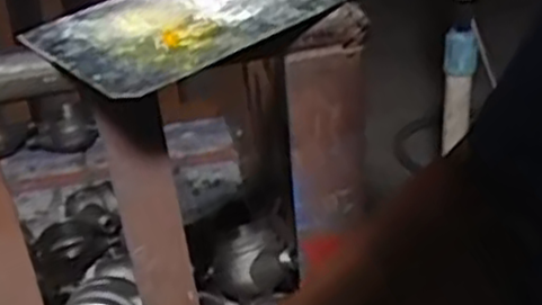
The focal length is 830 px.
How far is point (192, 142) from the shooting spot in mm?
1562

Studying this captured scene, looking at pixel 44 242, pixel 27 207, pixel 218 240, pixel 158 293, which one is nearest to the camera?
pixel 158 293

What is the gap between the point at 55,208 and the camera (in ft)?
4.752

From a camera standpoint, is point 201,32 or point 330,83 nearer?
point 201,32

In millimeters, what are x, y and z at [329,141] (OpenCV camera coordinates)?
(38, -7, 538)

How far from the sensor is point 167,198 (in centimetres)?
53.9

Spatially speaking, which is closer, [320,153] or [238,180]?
[320,153]

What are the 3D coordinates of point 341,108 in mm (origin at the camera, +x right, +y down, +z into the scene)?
(45, -28, 528)

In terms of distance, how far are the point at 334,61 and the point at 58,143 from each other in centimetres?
115.9

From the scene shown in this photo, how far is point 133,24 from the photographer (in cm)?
48.4

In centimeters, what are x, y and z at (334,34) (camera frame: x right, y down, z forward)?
(3.7, -7.0, 49.2)

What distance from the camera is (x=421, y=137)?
177.3 centimetres

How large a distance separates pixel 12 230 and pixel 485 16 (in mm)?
769

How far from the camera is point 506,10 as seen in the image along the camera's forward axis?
43.86 inches

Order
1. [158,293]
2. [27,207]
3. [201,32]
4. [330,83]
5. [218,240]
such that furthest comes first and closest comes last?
[27,207], [218,240], [158,293], [330,83], [201,32]

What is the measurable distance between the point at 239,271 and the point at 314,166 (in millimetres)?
436

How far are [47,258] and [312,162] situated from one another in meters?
0.820

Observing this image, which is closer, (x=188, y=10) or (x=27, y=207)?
(x=188, y=10)

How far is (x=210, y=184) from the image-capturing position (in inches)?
57.68

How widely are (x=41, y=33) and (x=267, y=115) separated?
0.668 metres

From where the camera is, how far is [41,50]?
18.31 inches

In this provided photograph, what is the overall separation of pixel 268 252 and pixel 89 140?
76.1cm

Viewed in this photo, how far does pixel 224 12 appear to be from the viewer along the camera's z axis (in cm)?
48.4
